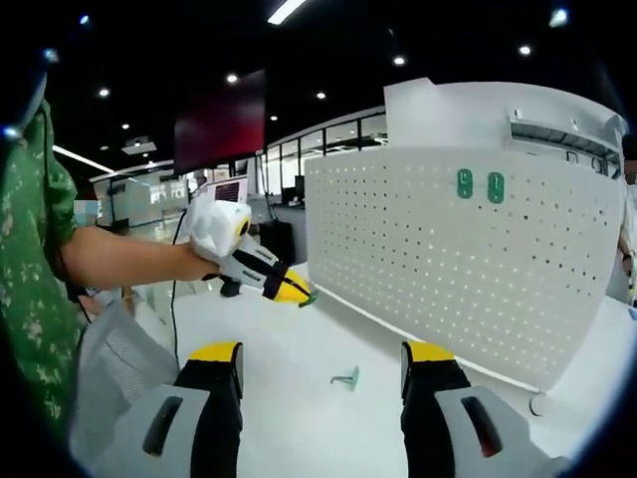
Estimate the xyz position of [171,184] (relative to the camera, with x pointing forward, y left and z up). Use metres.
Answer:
(4.405, 4.013, 1.657)

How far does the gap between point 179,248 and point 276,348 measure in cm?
26.4

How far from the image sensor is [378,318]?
45.5cm

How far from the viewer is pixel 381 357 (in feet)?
1.146

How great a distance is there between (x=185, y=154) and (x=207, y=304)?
719mm

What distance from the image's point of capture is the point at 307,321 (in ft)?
1.550

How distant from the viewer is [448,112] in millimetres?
1871

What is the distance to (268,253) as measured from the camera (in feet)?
1.017

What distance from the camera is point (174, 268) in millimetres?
239

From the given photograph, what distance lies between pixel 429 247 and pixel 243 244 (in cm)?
30.0

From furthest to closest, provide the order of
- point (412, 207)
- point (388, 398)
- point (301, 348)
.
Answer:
1. point (301, 348)
2. point (412, 207)
3. point (388, 398)

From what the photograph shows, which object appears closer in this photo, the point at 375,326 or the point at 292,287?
the point at 292,287

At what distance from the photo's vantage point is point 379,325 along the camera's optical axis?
0.444 metres

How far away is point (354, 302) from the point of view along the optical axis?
1.674ft

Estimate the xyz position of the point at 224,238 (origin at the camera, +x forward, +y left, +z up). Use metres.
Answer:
(0.230, 0.115, 0.010)

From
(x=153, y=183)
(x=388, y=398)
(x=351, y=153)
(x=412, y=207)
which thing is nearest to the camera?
(x=388, y=398)

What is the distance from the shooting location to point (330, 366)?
0.334 meters

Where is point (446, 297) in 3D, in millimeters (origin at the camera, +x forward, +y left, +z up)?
(314, -217, -88)

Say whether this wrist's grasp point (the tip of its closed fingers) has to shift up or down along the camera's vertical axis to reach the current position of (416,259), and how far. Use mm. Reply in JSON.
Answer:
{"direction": "up", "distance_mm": 32}

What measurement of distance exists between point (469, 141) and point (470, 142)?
0.68 inches

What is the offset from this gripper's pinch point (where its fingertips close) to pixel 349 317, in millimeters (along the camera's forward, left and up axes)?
(353, -55, -113)

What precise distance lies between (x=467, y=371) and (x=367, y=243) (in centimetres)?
34.0

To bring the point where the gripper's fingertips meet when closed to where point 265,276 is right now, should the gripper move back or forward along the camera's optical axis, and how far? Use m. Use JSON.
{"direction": "forward", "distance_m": 0.149}

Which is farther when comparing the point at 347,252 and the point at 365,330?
the point at 347,252

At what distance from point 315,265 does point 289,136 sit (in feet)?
18.026

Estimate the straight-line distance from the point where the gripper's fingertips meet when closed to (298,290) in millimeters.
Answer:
171

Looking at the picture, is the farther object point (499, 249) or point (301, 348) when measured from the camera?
point (301, 348)
